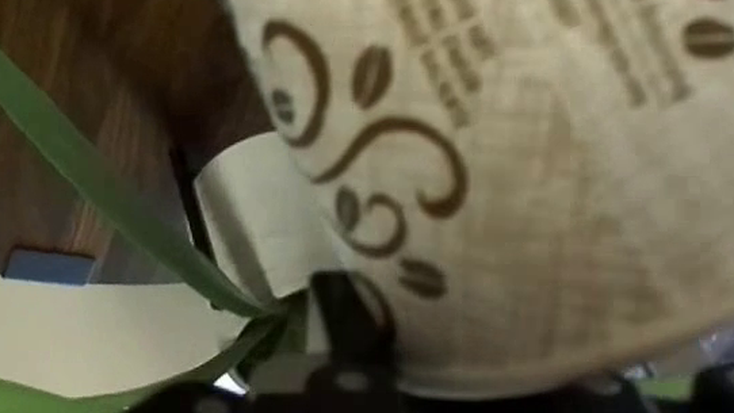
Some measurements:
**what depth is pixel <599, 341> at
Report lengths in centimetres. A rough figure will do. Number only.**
14

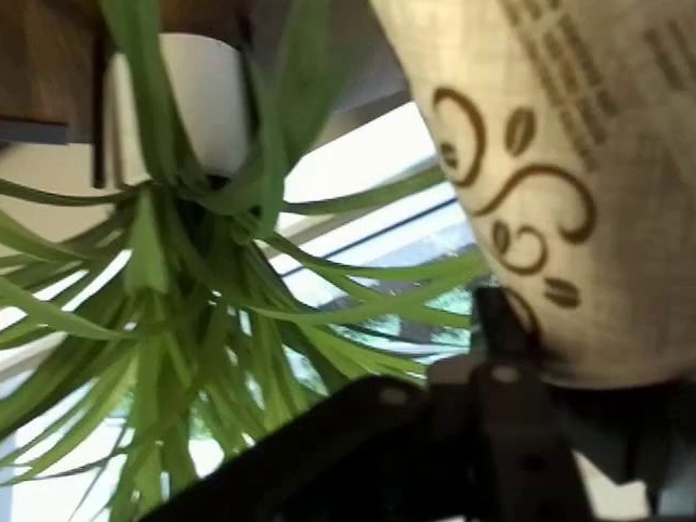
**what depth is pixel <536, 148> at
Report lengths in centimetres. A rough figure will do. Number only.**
12

